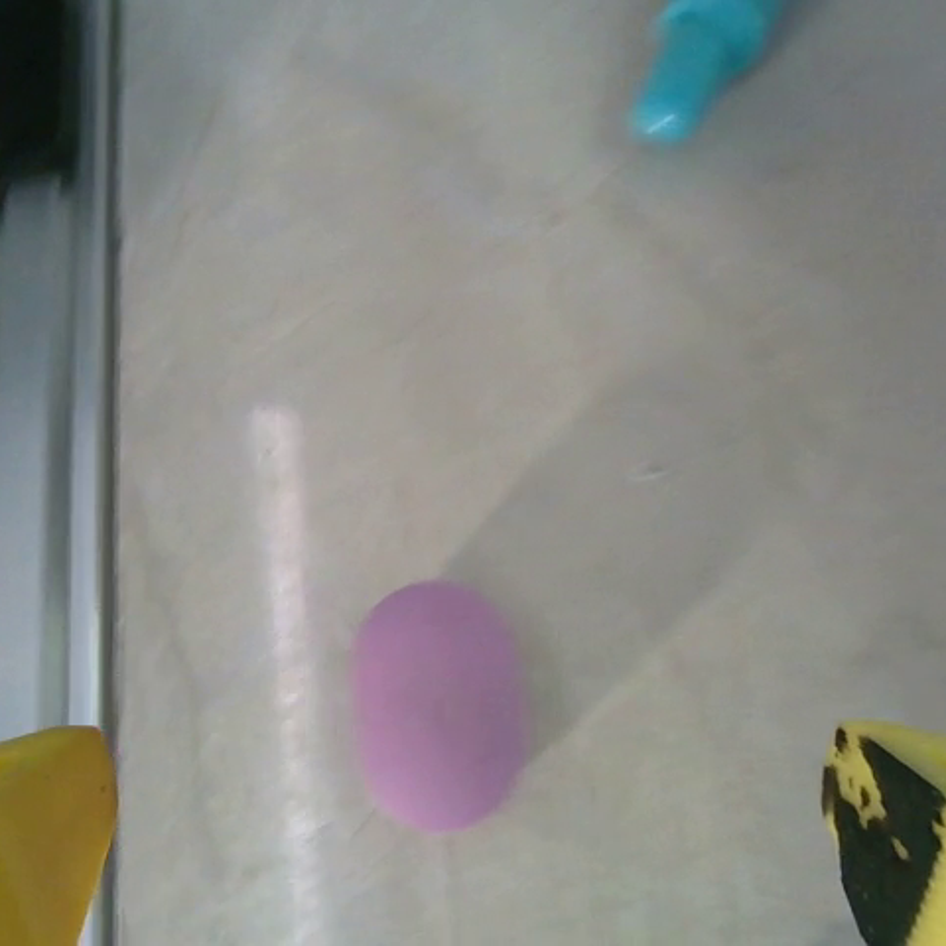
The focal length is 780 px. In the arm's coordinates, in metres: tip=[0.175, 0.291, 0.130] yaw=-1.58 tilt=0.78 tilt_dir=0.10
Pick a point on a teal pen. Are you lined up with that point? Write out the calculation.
Teal pen: pixel (714, 40)
Spot straight below the gripper: (517, 748)
Offset right in the image ≈ 0.067 m
Offset up in the image ≈ 0.197 m
Image right, in the arm's axes = (cos(yaw), sin(yaw)) = (cos(-1.58), sin(-1.58)) = (-0.009, -1.000)
Image up, in the arm's axes = (-sin(yaw), cos(yaw)) = (1.000, -0.009)
Move = offset right * image right + offset up * image up = 0.067 * (-0.009, -1.000) + 0.197 * (1.000, -0.009) = (0.196, -0.069) m
Target = tip + move = (0.175, 0.291) + (0.196, -0.069) = (0.371, 0.222) m
Distance to move = sqrt(0.196^2 + (-0.069)^2) = 0.208 m
Lined up (within 0.02 m)? 0.208 >= 0.02, so no
